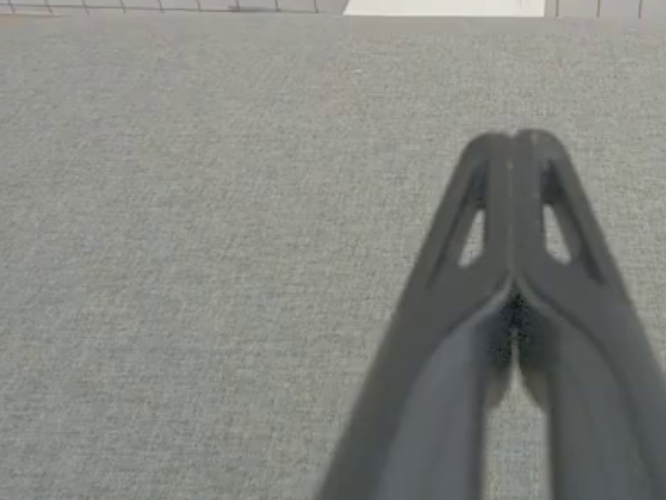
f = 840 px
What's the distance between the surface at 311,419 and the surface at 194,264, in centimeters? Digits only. 8.3
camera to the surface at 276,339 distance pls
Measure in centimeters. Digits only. 28.7
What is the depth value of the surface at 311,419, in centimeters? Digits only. 26.4
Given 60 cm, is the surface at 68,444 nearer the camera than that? Yes
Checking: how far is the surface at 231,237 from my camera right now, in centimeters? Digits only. 32.5
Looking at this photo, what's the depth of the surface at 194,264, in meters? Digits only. 0.318
